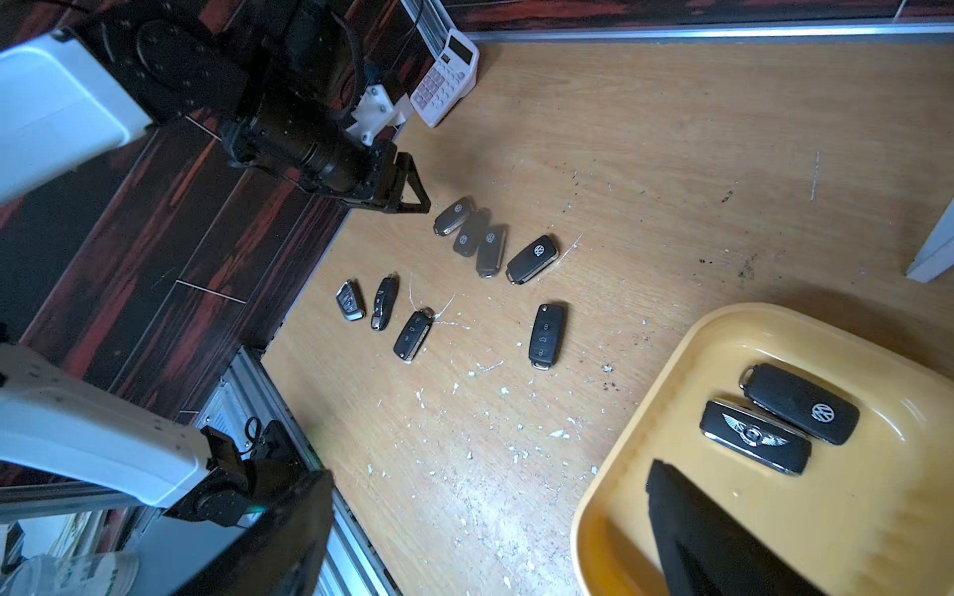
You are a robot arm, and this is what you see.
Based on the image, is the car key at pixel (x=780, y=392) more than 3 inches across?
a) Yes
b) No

b) No

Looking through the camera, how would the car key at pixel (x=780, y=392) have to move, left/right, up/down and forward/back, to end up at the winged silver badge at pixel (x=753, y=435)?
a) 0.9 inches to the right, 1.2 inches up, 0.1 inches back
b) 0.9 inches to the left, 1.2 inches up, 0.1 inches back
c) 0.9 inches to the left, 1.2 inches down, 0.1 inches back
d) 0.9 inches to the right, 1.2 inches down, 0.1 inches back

c) 0.9 inches to the left, 1.2 inches down, 0.1 inches back

